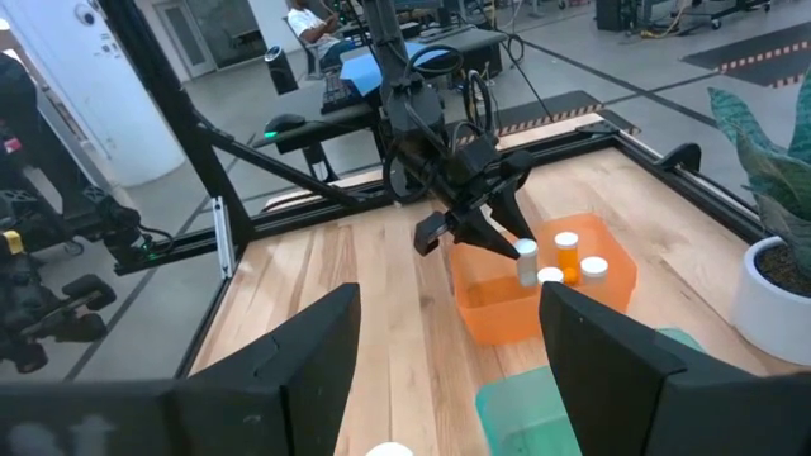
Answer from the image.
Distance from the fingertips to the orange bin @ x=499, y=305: 13.5 inches.
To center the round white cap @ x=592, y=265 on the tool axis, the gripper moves 7.2 inches to the right and 5.1 inches down.
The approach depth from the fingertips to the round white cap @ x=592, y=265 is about 11.8 inches.
